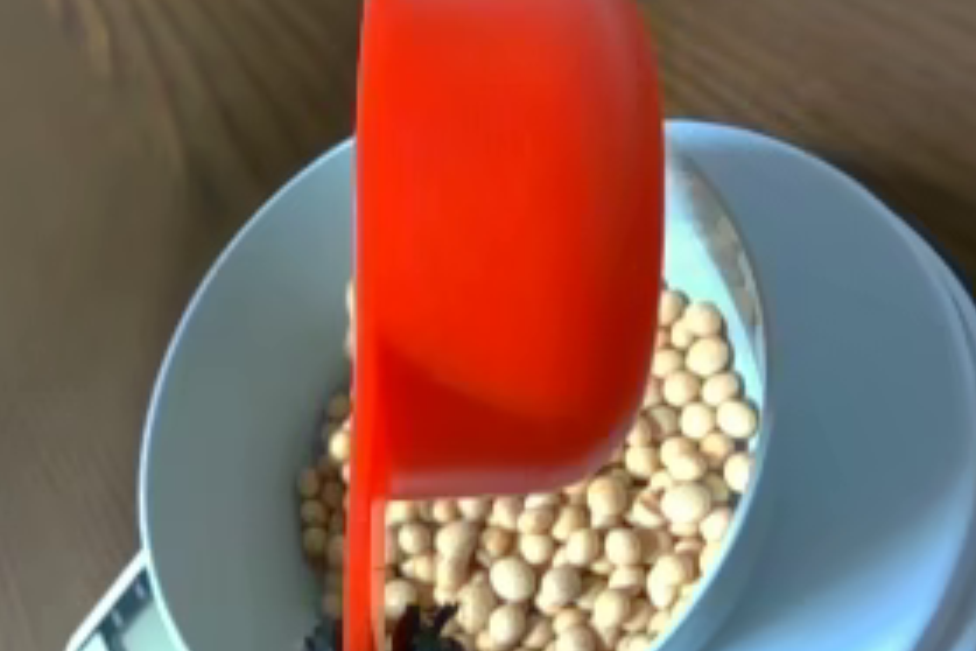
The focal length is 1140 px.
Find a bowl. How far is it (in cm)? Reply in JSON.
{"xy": [253, 376], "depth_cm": 23.8}
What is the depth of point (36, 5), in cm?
49.5
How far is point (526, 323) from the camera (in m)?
0.098
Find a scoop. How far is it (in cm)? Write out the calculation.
Position in the image: (508, 89)
Edges: (354, 335), (651, 342)
Span in pixels = √((651 - 354)² + (342 - 335)²) = 297 px
True span ≈ 2.7 cm
Depth = focal length · true span / span in pixels = 1140 · 2.7 / 297 = 10.4 cm
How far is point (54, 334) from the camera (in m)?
0.393
